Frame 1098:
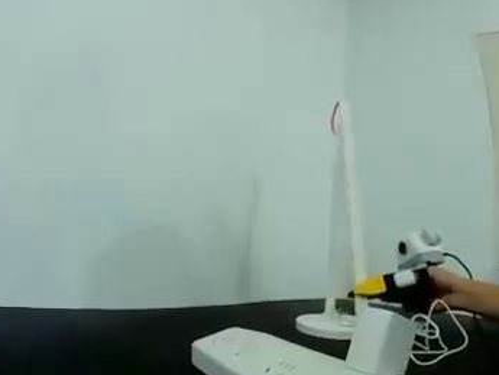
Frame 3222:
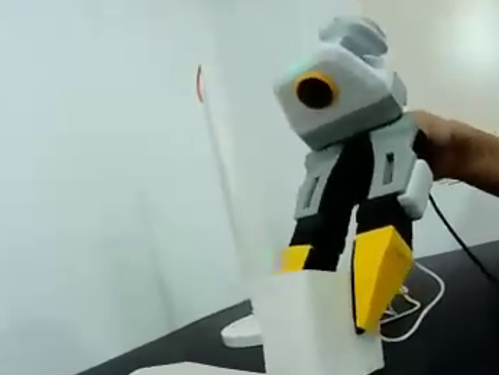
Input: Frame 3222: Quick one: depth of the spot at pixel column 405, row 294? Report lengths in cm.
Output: About 32.7 cm.
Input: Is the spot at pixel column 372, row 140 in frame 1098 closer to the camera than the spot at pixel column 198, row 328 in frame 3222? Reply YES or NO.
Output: NO.
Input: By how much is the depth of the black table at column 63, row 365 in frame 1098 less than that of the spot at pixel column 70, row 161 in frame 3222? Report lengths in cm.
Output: 33.5 cm.
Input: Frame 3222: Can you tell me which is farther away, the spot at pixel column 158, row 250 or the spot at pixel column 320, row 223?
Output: The spot at pixel column 158, row 250.
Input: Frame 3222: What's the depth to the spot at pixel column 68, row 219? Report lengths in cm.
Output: About 51.7 cm.
